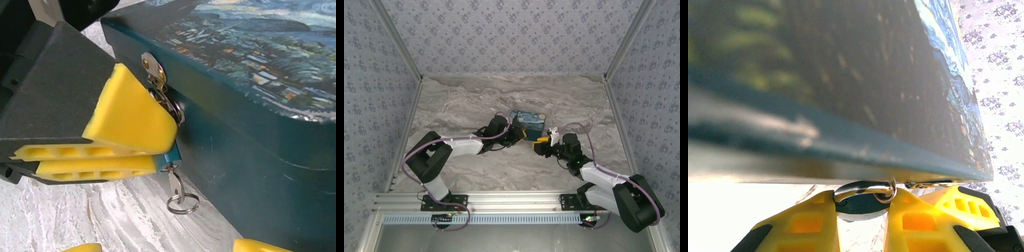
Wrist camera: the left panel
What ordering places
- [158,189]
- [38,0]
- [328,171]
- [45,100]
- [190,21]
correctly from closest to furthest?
1. [328,171]
2. [45,100]
3. [190,21]
4. [38,0]
5. [158,189]

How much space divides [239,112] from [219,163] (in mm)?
47

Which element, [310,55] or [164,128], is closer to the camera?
[310,55]

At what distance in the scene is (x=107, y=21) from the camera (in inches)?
7.03

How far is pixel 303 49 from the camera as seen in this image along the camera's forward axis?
10.3 centimetres

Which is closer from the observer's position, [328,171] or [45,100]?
[328,171]

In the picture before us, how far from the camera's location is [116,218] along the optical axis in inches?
9.33

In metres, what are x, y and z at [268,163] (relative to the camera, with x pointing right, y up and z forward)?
(0.032, -0.012, 0.099)

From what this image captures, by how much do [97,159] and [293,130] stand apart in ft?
0.30

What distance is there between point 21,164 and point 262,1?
0.14 meters

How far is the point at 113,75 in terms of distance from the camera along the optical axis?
0.13 meters

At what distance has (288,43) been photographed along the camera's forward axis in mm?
109

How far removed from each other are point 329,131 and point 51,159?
117 millimetres

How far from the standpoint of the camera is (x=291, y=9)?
0.444ft

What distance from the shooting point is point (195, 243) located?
0.20m

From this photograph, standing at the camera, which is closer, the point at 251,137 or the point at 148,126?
the point at 251,137

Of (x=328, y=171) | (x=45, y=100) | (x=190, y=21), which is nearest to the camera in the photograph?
(x=328, y=171)

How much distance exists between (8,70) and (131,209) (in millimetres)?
141

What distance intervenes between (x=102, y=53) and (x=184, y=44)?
3.4 cm

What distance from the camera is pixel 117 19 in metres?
0.18

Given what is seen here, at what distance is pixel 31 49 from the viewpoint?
0.14 metres

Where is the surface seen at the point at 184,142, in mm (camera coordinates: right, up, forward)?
(9, -9, 169)

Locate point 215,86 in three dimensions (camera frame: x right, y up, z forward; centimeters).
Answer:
(1.5, 1.3, 10.1)
